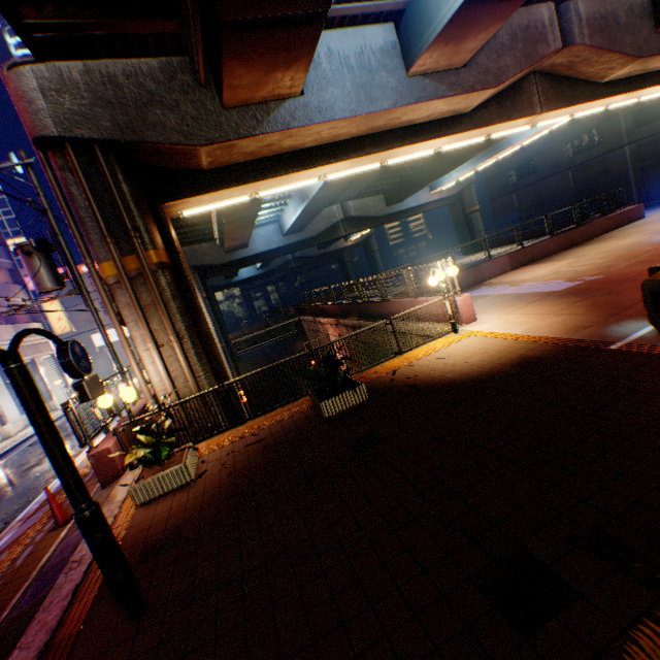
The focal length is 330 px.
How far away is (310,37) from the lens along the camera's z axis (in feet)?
22.5

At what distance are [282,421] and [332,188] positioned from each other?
1566cm

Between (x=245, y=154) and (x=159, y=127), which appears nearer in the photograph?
(x=159, y=127)

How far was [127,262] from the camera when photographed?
8.18 meters

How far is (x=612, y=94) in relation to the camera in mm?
14000

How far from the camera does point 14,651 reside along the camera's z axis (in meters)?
3.73

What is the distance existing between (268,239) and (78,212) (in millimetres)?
22958

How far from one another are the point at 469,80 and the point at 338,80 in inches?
172

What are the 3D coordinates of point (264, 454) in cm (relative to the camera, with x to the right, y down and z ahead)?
(-130, 246, 654)

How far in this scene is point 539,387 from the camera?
5.62 metres

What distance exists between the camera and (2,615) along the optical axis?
4.75 meters

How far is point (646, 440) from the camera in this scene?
377cm

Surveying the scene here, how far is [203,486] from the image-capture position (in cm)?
610

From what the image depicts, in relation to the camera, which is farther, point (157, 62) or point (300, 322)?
point (300, 322)

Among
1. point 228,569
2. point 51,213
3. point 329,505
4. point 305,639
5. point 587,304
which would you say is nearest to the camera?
point 305,639

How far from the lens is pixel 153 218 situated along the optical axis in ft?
29.2

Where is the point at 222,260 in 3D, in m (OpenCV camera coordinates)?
(-9.49, -6.13, 29.06)

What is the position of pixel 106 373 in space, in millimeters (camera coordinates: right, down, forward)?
(-25329, 4972, 37438)

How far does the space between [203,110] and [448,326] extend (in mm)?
8953

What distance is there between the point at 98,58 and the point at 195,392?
8359mm

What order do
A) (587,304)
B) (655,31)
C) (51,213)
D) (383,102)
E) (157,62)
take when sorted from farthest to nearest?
(655,31) > (51,213) > (383,102) > (587,304) > (157,62)

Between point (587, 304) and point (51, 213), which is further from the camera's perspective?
point (51, 213)

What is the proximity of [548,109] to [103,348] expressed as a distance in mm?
43194
